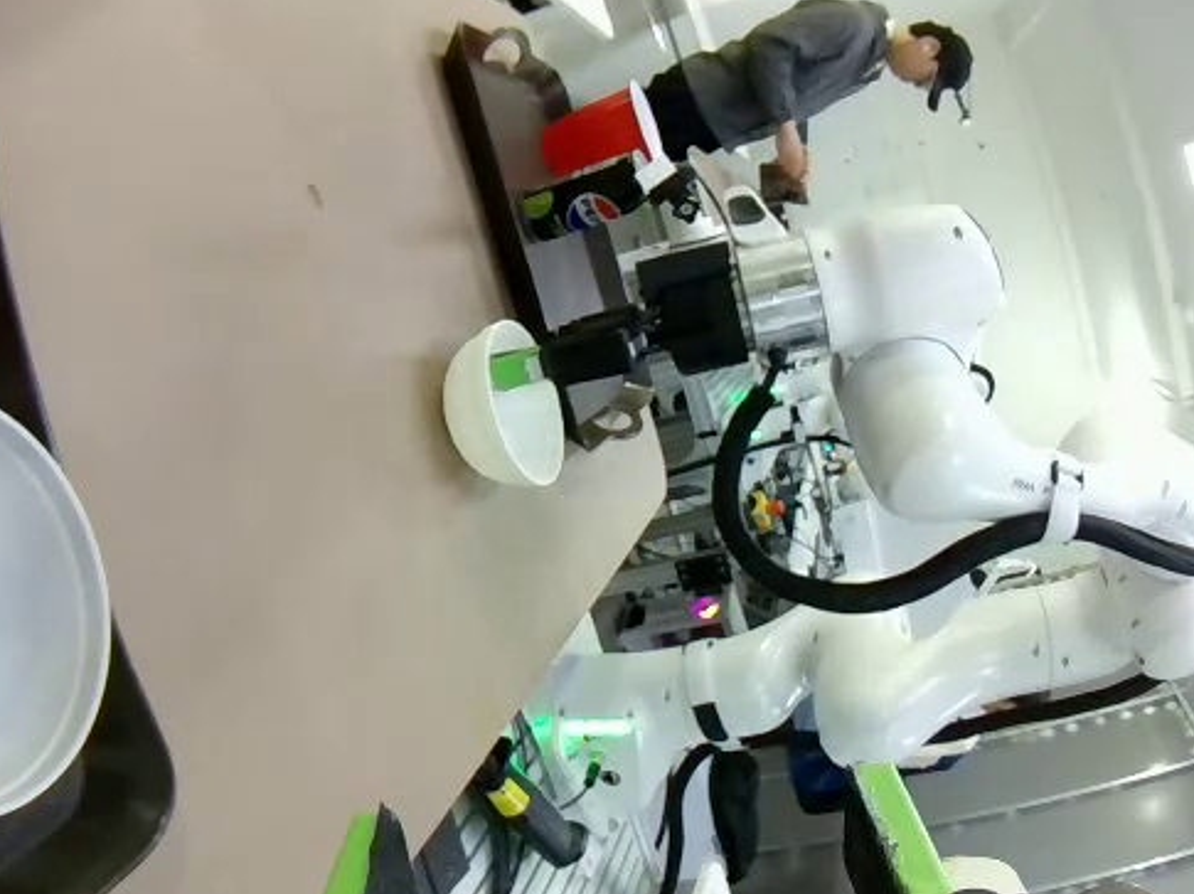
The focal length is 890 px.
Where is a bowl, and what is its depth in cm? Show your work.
Pixel: (510, 434)
Opposite edges: (471, 341), (536, 485)
Span in pixels = sqrt((536 - 471)^2 + (485 - 341)^2) = 158 px
Actual span ≈ 10.5 cm
Depth = focal length * actual span / span in pixels = 890 * 10.5 / 158 = 59.1 cm
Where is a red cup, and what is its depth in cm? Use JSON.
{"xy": [609, 129], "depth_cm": 85.6}
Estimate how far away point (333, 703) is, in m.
0.446
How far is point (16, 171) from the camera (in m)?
0.309
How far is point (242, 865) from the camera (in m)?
0.360
